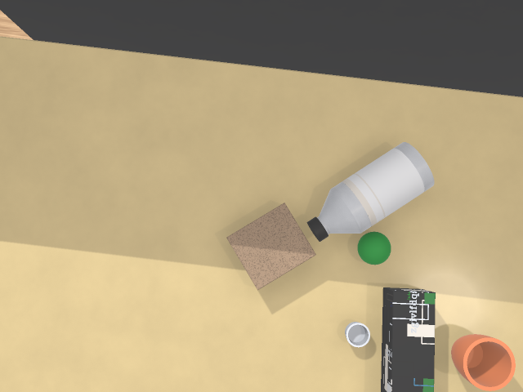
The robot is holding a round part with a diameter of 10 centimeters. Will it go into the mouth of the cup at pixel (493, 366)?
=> No.
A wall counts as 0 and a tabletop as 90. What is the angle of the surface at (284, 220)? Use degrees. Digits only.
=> 90
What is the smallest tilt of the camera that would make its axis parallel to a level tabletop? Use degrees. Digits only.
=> 85
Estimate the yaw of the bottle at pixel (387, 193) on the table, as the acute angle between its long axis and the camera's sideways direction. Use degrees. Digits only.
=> 33
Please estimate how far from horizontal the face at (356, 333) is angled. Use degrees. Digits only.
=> 0
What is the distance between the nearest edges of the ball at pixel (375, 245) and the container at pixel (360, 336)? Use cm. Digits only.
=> 8
